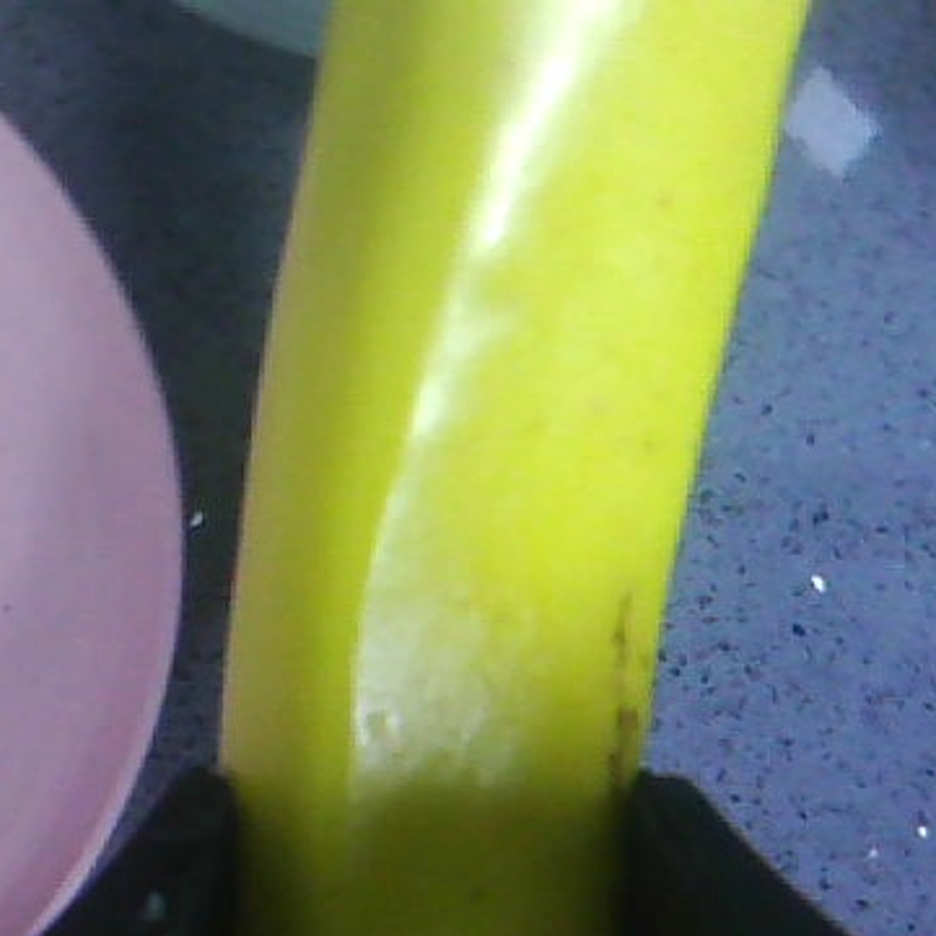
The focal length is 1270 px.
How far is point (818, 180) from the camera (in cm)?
28.7
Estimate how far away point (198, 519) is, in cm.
24.1
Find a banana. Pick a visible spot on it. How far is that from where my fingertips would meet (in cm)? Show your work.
Where the fingertips would meet: at (425, 933), depth: about 11.6 cm
Banana: at (496, 522), depth: about 11.1 cm
Forward = object depth - fingertip depth = 11.1 - 11.6 = -0.5 cm
Right of the fingertips: about 0.6 cm
Down from the fingertips: about -3.7 cm
Total distance = sqrt(forward^2 + right^2 + down^2) = sqrt((-0.5)^2 + 0.6^2 + (-3.7)^2) = 3.8 cm
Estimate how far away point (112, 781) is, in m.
0.211
